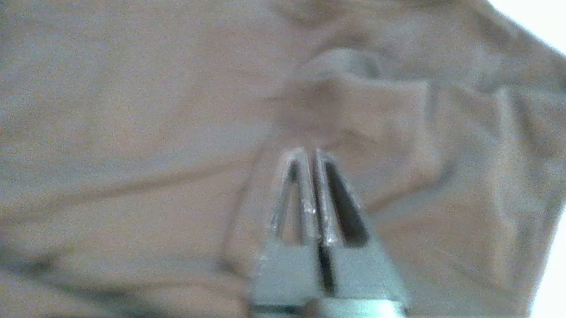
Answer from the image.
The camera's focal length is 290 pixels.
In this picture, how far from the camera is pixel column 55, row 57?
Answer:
I'd estimate 192 millimeters.
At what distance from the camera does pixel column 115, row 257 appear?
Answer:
187 millimeters or so.
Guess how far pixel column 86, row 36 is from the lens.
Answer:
The camera is 195 millimeters from pixel column 86, row 36.
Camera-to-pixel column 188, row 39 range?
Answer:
Maybe 193 millimeters.
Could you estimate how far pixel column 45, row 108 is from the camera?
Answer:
Around 189 millimeters.
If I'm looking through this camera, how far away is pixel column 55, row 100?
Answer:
That's 189 millimeters.
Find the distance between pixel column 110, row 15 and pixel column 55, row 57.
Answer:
It's about 47 millimeters.
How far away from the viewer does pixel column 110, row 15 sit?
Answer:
About 195 millimeters.
